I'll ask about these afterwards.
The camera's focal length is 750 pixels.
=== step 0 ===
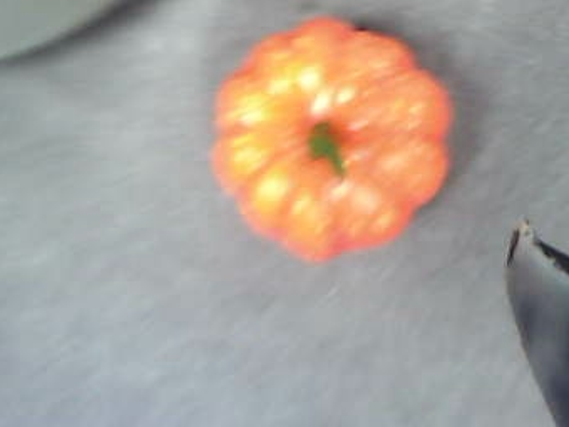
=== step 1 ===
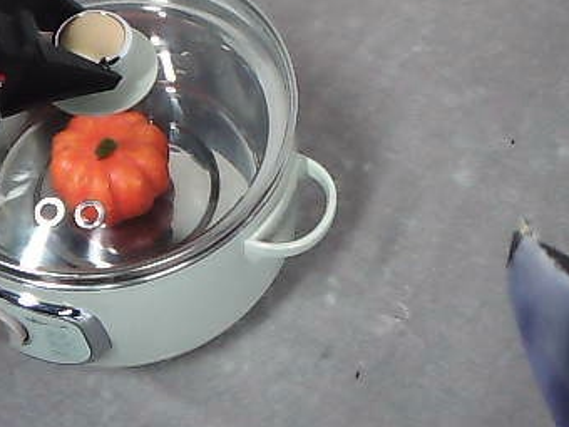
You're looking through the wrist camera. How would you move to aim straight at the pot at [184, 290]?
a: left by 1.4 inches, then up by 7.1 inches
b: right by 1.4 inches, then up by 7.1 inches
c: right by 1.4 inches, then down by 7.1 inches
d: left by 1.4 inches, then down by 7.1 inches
d: left by 1.4 inches, then down by 7.1 inches

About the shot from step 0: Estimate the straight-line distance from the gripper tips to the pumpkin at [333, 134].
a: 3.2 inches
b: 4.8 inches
b: 4.8 inches

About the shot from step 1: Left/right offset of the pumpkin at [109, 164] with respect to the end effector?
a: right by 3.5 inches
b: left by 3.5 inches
b: left by 3.5 inches

